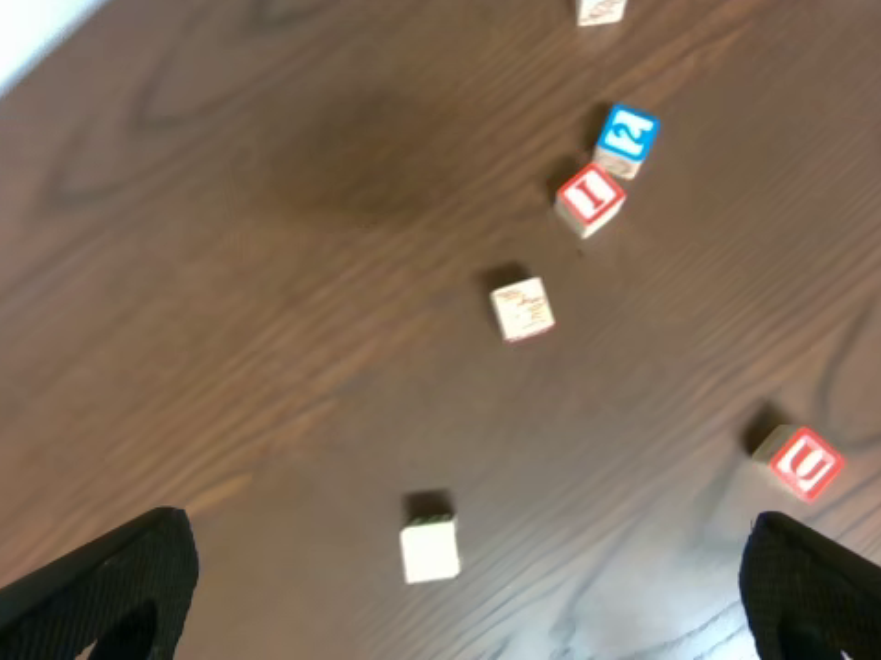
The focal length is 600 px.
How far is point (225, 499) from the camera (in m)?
0.391
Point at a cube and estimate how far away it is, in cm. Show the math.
Position in the image: (631, 127)
Endpoints: (612, 172), (638, 113)
Apparent size = √((638 − 612)² + (172 − 113)²) = 64 px
Actual size ≈ 3.7 cm
Distance = focal length × actual size ÷ apparent size = 600 × 3.7 ÷ 64 = 34.7 cm
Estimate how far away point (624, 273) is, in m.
0.383
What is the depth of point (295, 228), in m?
0.408
